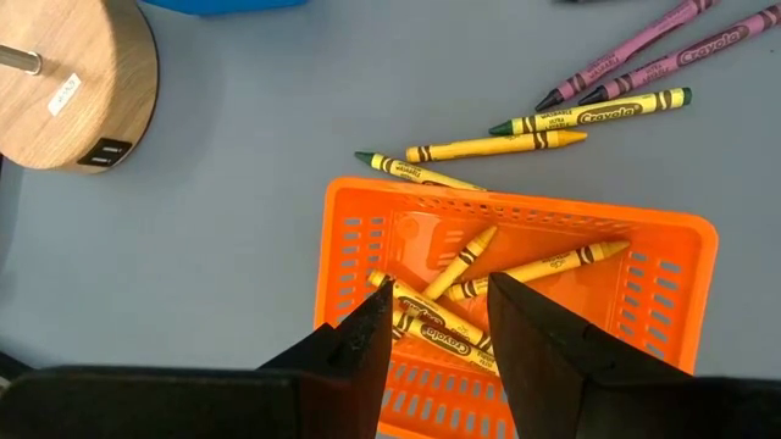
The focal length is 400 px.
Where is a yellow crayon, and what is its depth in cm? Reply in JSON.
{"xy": [549, 139], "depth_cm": 19.8}
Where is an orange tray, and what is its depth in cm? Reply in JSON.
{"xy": [399, 226], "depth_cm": 23.0}
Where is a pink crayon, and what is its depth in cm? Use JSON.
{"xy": [760, 24], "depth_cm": 17.2}
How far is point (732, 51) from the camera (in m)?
0.180
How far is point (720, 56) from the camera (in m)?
0.181
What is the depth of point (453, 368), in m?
0.223
